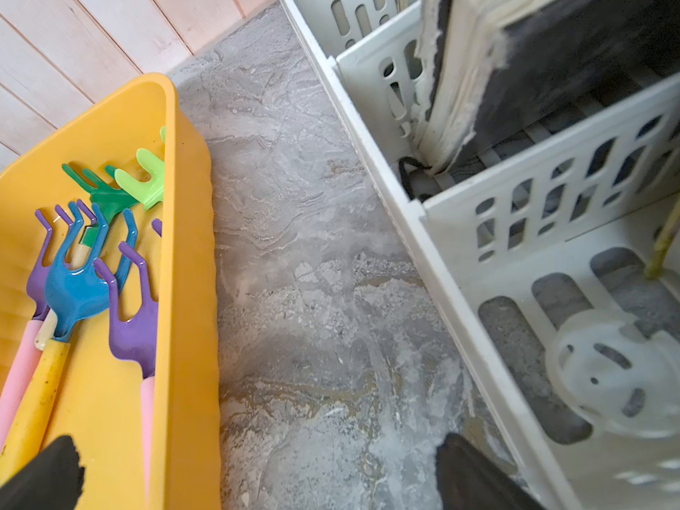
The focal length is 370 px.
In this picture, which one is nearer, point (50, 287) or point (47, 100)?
point (50, 287)

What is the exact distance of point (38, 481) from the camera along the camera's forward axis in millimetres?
69

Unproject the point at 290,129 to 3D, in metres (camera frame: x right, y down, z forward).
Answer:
(-0.041, -0.092, 0.288)

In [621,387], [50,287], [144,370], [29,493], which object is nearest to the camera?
[29,493]

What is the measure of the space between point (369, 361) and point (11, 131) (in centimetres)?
52.7

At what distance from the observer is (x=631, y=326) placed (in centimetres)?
16.1

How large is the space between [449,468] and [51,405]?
0.979 feet

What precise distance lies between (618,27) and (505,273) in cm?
10.9

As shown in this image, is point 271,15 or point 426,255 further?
point 271,15

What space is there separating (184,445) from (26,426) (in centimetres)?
17.3

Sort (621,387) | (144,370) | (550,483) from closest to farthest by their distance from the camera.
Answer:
(550,483)
(621,387)
(144,370)

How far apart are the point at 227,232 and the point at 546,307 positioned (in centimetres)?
19.7

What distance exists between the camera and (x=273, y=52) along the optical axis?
32.7 cm

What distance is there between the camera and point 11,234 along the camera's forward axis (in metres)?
0.306

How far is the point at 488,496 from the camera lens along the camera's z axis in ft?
0.263

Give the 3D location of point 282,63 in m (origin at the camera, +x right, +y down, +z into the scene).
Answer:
(-0.053, -0.156, 0.319)

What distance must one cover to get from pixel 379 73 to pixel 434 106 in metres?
0.044

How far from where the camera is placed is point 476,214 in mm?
146

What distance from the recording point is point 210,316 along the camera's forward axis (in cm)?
22.2

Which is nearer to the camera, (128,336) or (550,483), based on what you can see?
(550,483)

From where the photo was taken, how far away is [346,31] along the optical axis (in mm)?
244

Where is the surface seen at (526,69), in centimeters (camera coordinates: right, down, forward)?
(4.2, -4.1, 9.7)

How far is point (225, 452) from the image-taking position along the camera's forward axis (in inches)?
8.36
